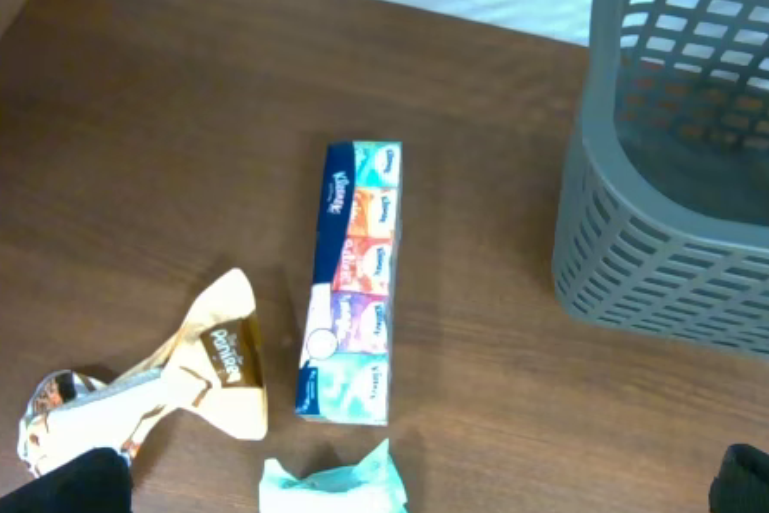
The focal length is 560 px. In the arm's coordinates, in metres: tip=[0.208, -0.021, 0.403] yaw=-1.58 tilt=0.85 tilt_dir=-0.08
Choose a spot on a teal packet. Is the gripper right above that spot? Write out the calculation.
Teal packet: pixel (353, 494)
Spot straight below the gripper: (405, 507)
Gap right in the image ~ -0.040 m
Gap up in the image ~ 0.009 m
Image right, in the arm's axes = (cos(yaw), sin(yaw)) = (cos(-1.58), sin(-1.58)) = (-0.009, -1.000)
Image up, in the arm's axes = (-sin(yaw), cos(yaw)) = (1.000, -0.009)
Move = gap right * image right + gap up * image up = -0.040 * (-0.009, -1.000) + 0.009 * (1.000, -0.009) = (0.009, 0.040) m
Target = tip + move = (0.208, -0.021) + (0.009, 0.040) = (0.217, 0.019) m
Distance to move = sqrt(0.009**2 + 0.040**2) = 0.041 m
Lined up (within 0.02 m)? 0.041 >= 0.02, so no
